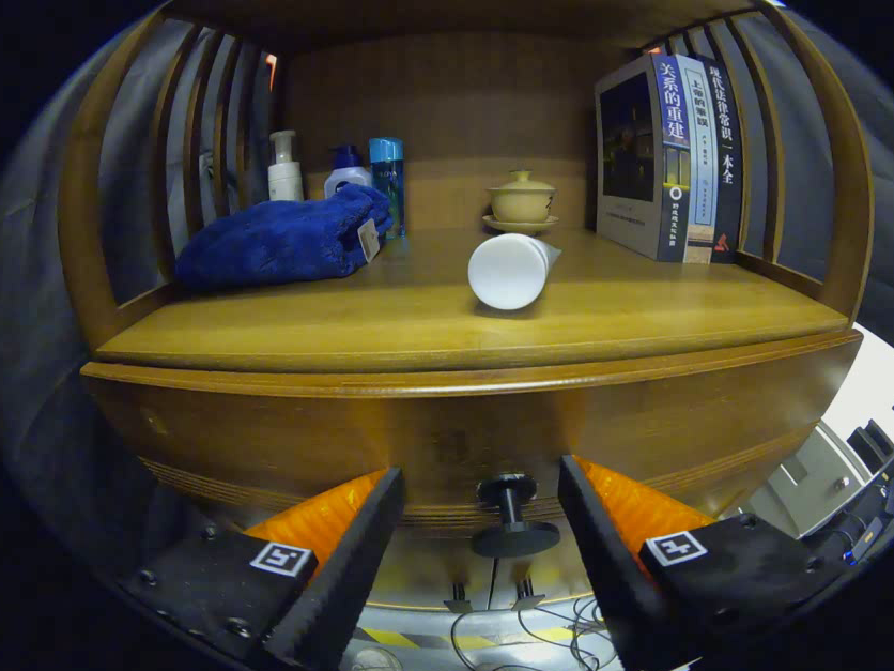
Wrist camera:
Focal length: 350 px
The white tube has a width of 37 mm.
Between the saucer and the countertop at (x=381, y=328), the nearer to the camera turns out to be the countertop.
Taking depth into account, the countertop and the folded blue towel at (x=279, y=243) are 135 mm apart.
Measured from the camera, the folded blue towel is 217 mm away.
